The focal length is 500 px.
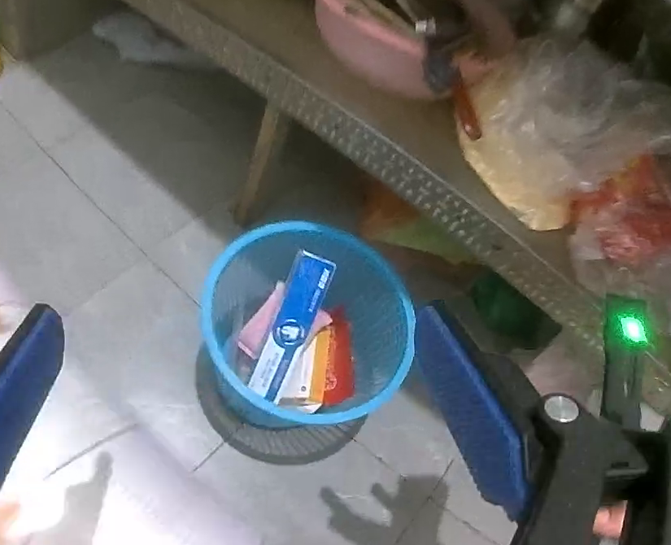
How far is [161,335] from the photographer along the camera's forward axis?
0.721 metres

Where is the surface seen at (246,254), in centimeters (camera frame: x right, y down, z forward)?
(-10.8, -2.2, 60.2)

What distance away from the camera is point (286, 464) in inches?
27.32

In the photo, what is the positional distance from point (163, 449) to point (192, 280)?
0.558 meters

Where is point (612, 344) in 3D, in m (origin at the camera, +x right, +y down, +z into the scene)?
(0.182, 0.054, 0.291)

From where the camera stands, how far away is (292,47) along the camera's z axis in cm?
56.4

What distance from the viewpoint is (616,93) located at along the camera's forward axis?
0.464 meters

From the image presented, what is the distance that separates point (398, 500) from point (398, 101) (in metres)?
0.574

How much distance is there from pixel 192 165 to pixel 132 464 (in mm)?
753

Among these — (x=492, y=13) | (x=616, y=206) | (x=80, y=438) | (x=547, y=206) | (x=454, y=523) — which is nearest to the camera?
(x=80, y=438)

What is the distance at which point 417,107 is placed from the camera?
22.53 inches

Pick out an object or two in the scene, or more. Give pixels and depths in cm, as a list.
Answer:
- long blue-and-white box [290, 327]: 63.5 cm
- shelf [206, 19]: 55.8 cm

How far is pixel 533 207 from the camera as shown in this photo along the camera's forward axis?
1.702 ft

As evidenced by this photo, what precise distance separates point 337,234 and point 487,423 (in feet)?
1.810

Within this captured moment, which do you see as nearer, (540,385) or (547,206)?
(547,206)

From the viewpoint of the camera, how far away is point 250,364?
706 millimetres

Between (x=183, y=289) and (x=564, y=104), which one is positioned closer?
(x=564, y=104)

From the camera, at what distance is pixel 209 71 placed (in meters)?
1.018
